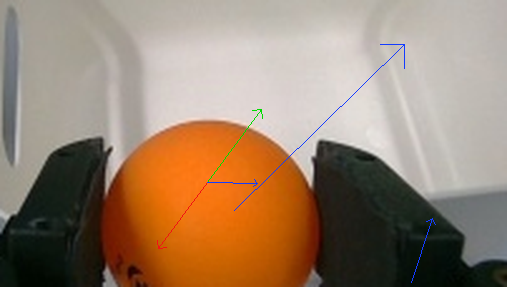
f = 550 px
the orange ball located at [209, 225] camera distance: 8cm.
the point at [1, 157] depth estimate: 20cm.
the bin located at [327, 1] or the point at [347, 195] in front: The point at [347, 195].
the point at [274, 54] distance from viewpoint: 38cm.
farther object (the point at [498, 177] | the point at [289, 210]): The point at [498, 177].
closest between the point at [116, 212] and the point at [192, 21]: The point at [116, 212].
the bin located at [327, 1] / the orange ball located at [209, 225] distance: 32cm.
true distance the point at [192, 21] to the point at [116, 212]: 29cm.
